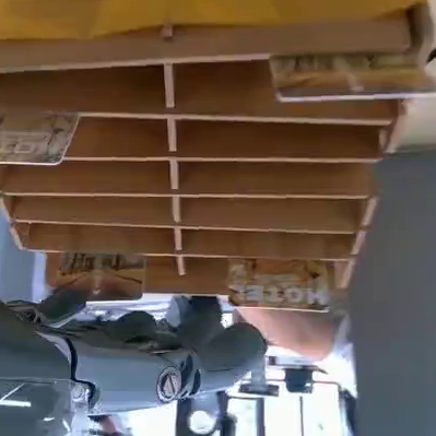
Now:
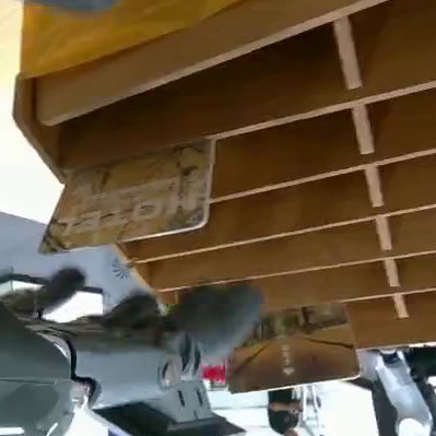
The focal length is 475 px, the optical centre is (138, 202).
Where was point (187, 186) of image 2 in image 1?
[54, 140]
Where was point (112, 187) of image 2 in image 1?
[3, 128]
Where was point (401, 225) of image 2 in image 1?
[188, 206]
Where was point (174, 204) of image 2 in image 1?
[43, 149]
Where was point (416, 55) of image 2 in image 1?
[208, 97]
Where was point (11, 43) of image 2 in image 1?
out of view
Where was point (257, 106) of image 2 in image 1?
[111, 101]
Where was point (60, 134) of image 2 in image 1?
out of view
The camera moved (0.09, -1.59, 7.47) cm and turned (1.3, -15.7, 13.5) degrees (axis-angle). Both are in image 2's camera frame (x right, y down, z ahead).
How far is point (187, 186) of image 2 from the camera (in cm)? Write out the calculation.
Match in image 1: (54, 140)
Lens distortion: small
Corrected for the turn = (54, 140) rotated by (-1.3, 15.7, -13.5) degrees = (173, 157)
Parallax in y = 157 - 186 = -29 px
Pixels from centre = 157 - 202 = -45 px
Depth = (focal length · move down - pixels from centre · move ahead) / parallax = (475 · (-1.59) - (-45) · 7.47) / (-29) = (-755.25 - (-336.15)) / (-29) = -419.1 / (-29) = 14.5 cm
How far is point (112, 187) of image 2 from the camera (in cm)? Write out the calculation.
Match in image 1: (3, 128)
Lens distortion: small
Corrected for the turn = (3, 128) rotated by (-1.3, 15.7, -13.5) degrees = (124, 159)
Parallax in y = 159 - 187 = -28 px
Pixels from centre = 159 - 202 = -43 px
Depth = (focal length · move down - pixels from centre · move ahead) / parallax = (475 · (-1.59) - (-43) · 7.47) / (-28) = (-755.25 - (-321.21)) / (-28) = -434.04 / (-28) = 15.5 cm
